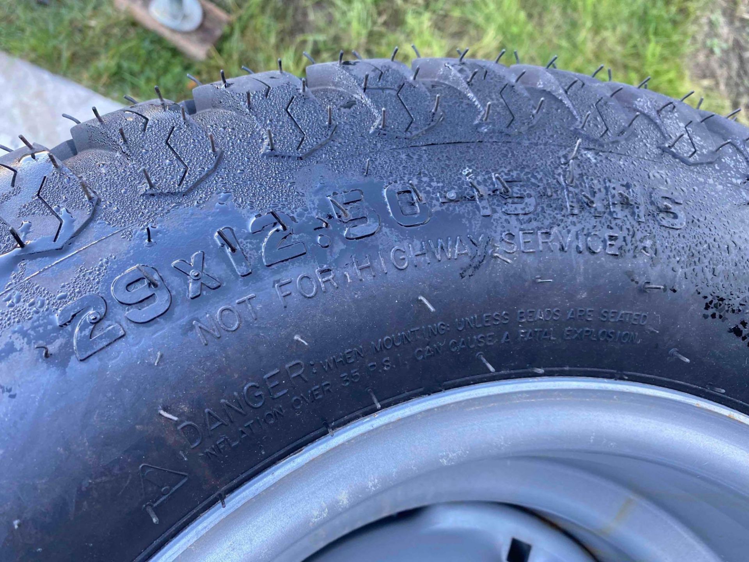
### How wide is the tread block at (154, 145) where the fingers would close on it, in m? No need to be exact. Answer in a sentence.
The width across the tread block at (154, 145) works out to 0.05 m.

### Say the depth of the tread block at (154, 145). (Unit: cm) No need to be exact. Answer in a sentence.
The depth of the tread block at (154, 145) is 50 cm.

